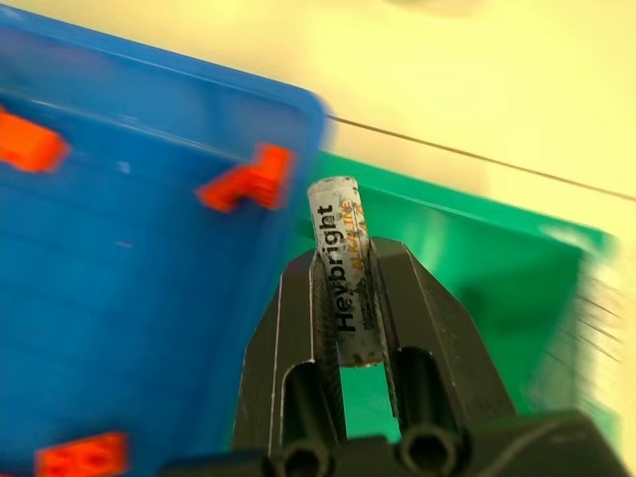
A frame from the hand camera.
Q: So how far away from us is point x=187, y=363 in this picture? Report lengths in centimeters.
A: Close to 19.7 centimeters.
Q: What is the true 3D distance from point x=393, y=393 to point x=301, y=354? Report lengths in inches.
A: About 0.8 inches, straight-line.
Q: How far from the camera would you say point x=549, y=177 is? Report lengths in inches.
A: Close to 11.5 inches.
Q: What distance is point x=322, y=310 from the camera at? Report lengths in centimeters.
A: 8.1 centimeters, roughly.
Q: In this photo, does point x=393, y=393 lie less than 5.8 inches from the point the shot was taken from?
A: yes
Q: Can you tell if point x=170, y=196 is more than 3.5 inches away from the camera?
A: yes
